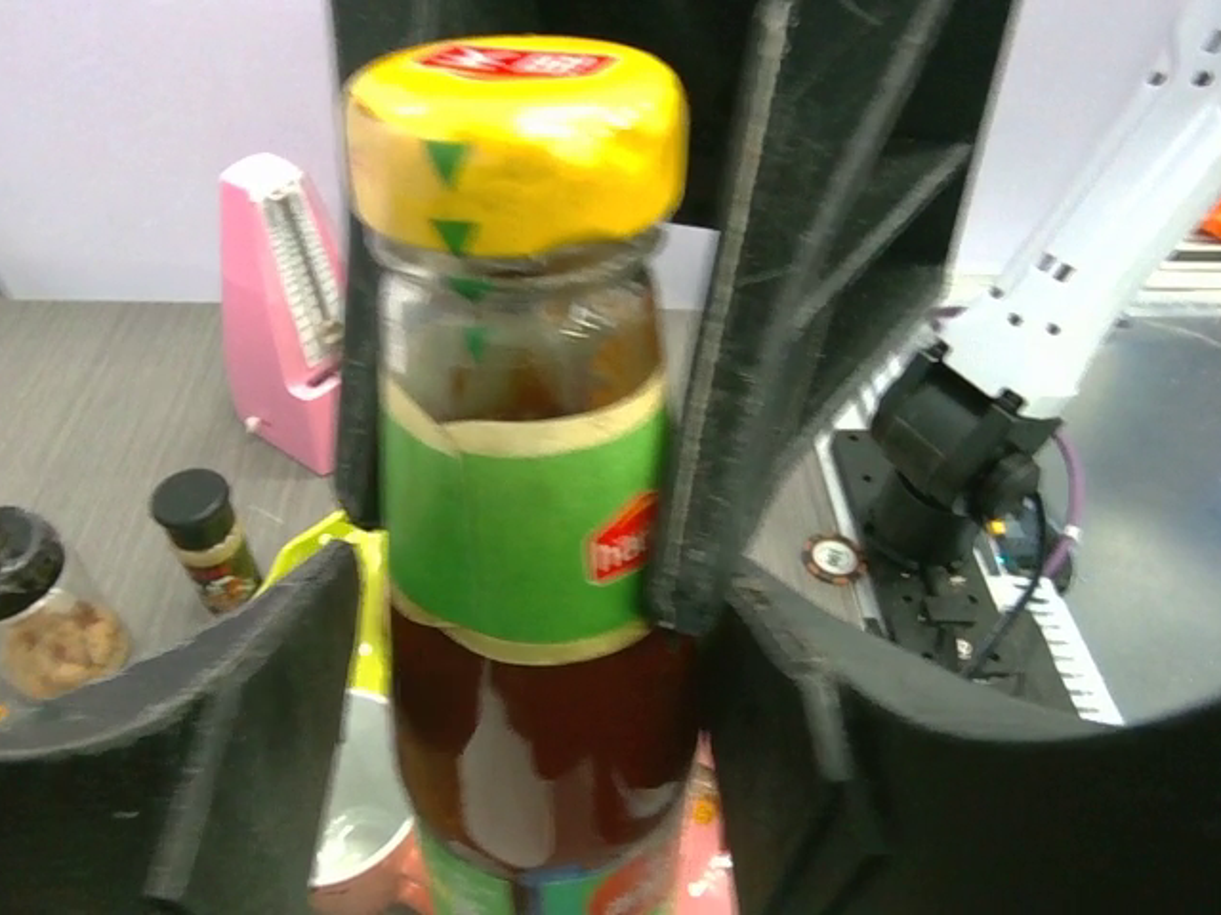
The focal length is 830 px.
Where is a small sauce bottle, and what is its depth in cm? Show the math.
Pixel: (195, 513)
Edge pixels: (178, 556), (237, 522)
Size in pixels = sqrt((237 - 178)^2 + (556 - 522)^2) = 68 px
True size: about 3.5 cm
Distance = focal length * true size / size in pixels = 830 * 3.5 / 68 = 42.7 cm
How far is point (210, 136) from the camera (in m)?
0.665
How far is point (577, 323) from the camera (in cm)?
8.0
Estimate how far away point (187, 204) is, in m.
0.707
